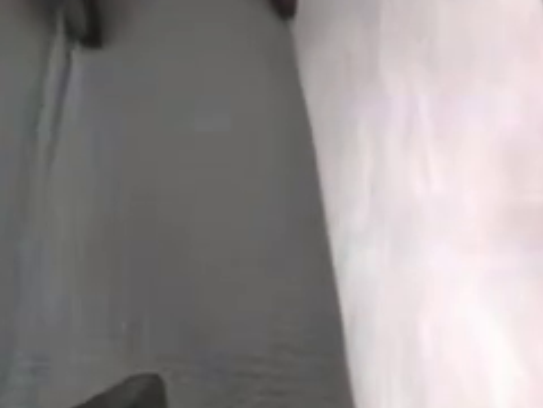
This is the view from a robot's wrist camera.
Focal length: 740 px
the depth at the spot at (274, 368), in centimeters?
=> 19.5 cm
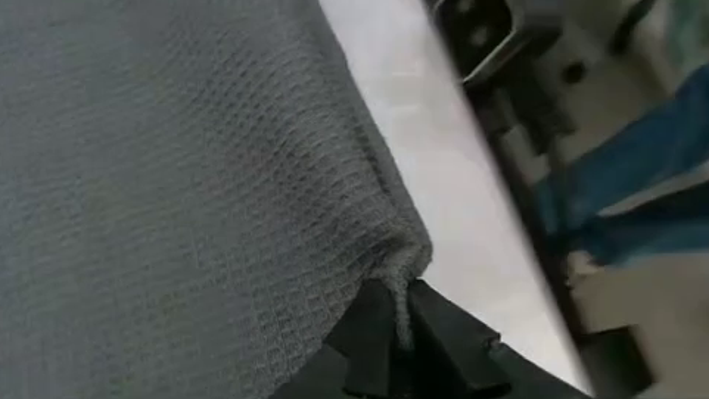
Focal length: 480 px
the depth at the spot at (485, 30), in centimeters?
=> 20.6 cm
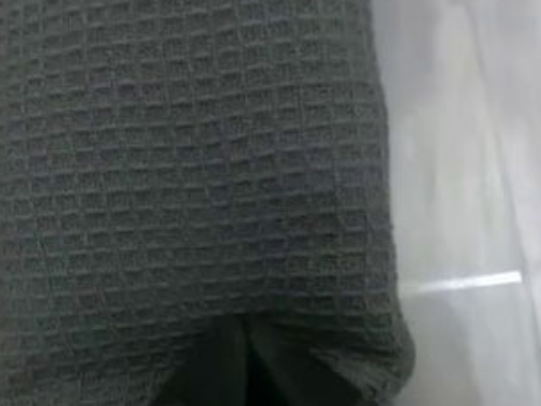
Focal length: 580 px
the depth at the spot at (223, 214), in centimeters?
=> 11.7 cm
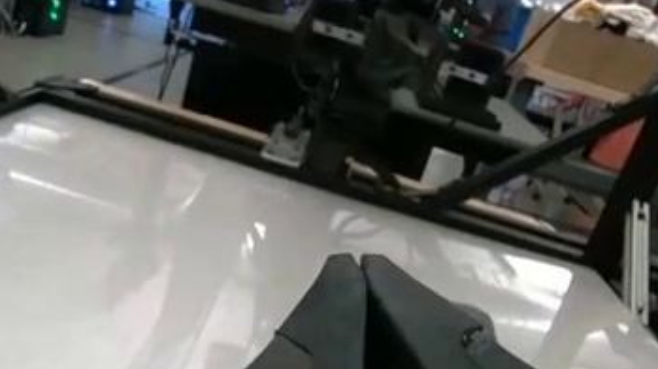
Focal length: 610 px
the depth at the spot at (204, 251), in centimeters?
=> 51.9 cm
